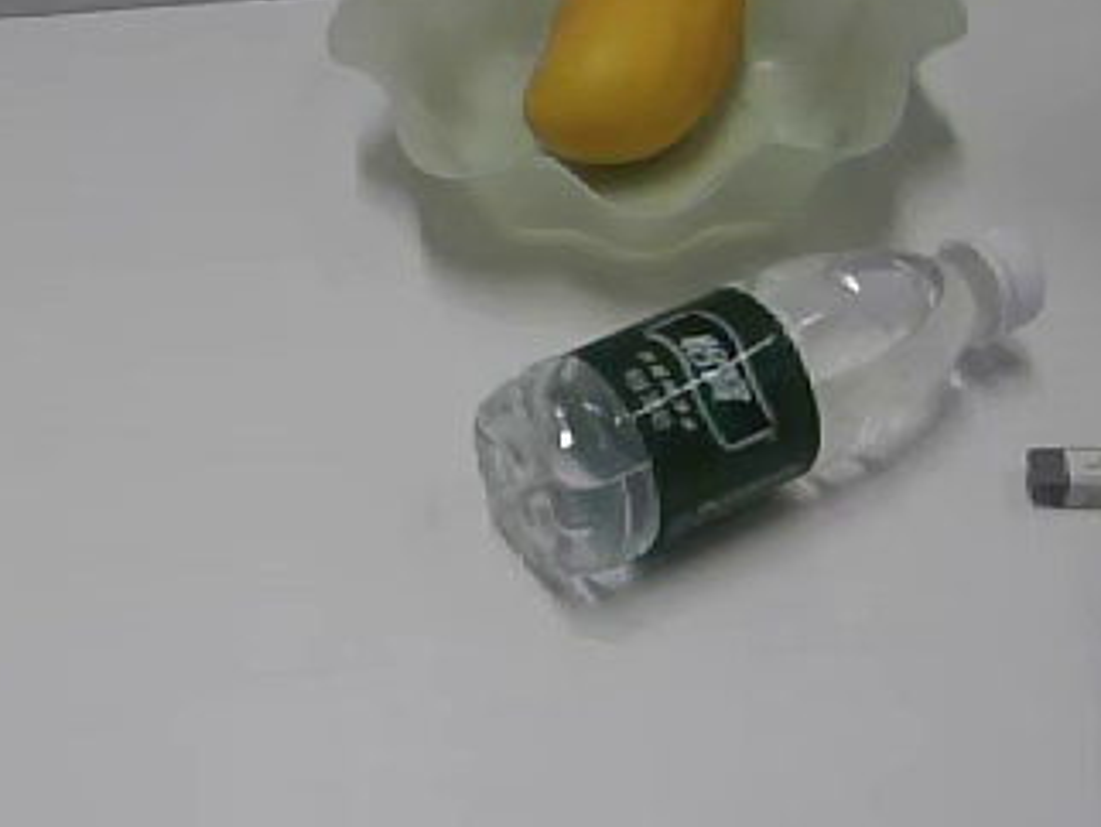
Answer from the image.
Measured side to side, is the bottle near <805, 367> larger than 0.9 inches? Yes or no?
Yes.

How far does the bottle near <805, 367> lie from the point of view of this shot?
Roughly 17.7 inches.

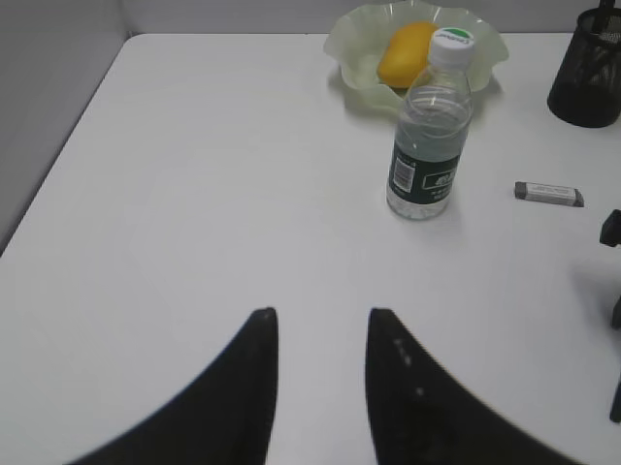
How far does the bottle lie from the point of view of this shot?
Roughly 14.5 inches.

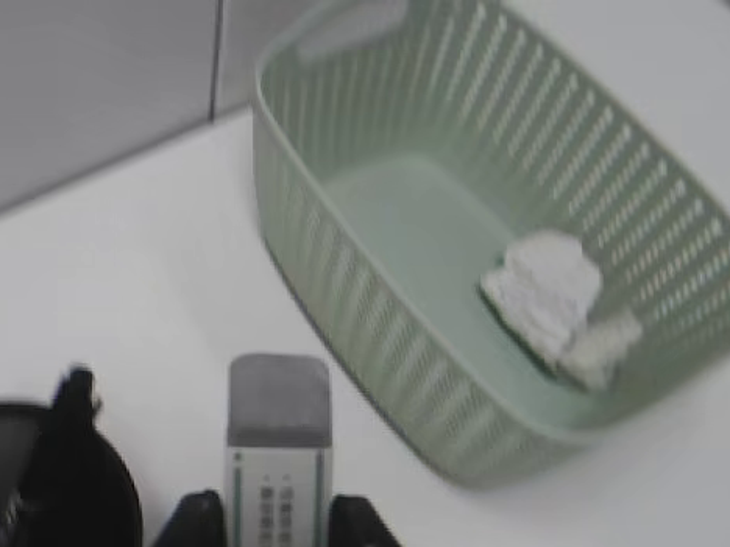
How far does the grey eraser near <279, 393> lie from the point of view of this shot?
Roughly 4.4 inches.

